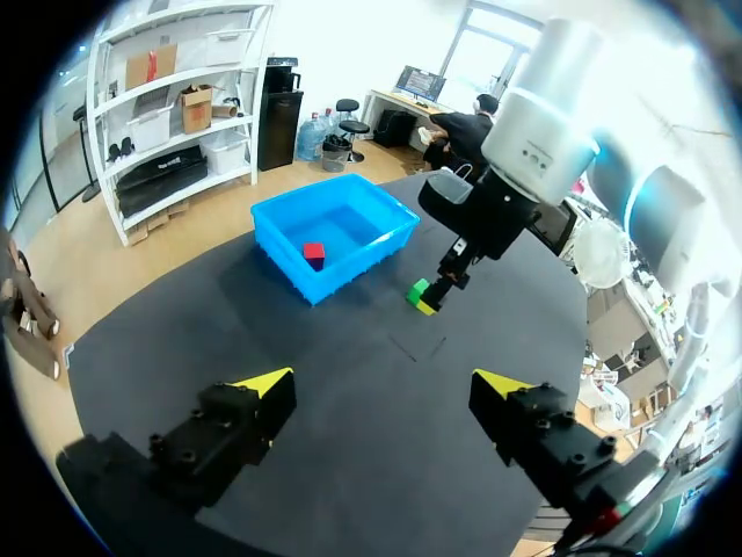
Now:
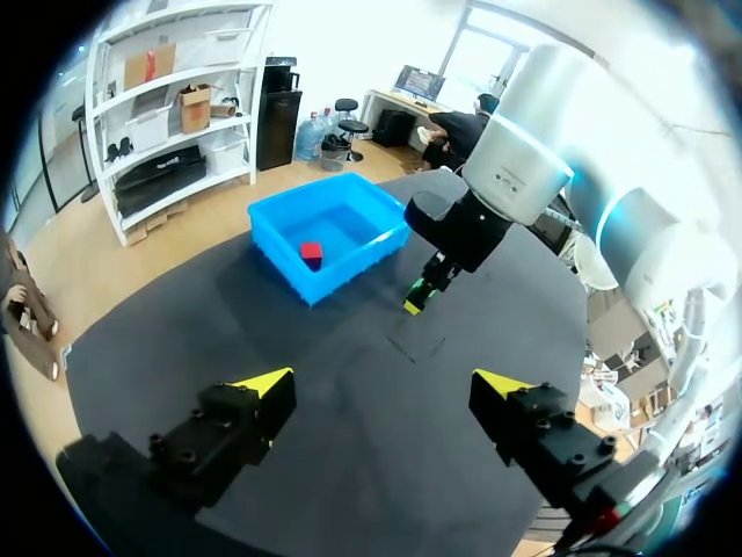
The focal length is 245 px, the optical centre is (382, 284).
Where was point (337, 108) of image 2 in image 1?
[338, 108]
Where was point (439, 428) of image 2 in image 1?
[440, 426]
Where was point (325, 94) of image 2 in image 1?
[325, 95]
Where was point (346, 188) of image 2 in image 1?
[347, 189]
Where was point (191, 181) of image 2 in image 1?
[193, 181]
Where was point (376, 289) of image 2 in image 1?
[377, 289]
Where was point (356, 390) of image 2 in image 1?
[358, 388]
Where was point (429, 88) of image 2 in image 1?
[430, 89]
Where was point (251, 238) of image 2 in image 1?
[254, 238]
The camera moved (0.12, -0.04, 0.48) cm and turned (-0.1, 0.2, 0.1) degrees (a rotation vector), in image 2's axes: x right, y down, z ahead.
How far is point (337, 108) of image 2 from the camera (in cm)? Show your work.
Same point in image 1: (338, 108)
Lens distortion: too large to triangulate
Depth by eye ≈ 182.6 cm
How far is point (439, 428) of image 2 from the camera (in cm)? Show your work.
Same point in image 1: (440, 426)
Lens distortion: too large to triangulate
Depth by eye ≈ 26.3 cm
